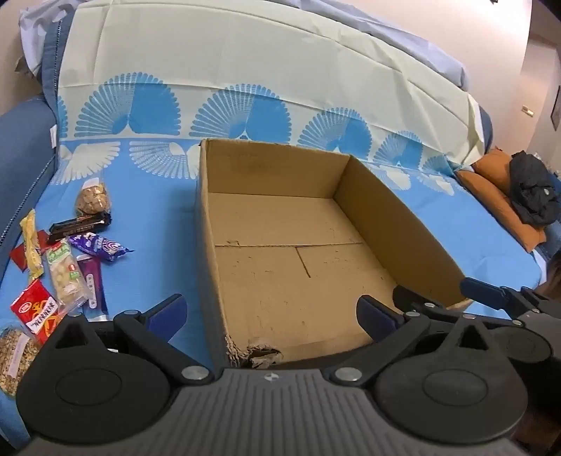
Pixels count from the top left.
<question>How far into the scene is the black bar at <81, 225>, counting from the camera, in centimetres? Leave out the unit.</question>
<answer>32.3</answer>
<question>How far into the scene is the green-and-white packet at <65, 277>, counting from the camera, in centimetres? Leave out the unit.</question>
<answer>23.7</answer>
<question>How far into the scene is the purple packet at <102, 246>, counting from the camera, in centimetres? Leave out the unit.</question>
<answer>29.8</answer>
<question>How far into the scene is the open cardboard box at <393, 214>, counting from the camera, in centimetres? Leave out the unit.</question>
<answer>37.5</answer>
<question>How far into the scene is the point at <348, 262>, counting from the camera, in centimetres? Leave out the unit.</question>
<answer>38.9</answer>
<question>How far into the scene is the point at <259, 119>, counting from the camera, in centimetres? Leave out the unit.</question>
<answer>64.3</answer>
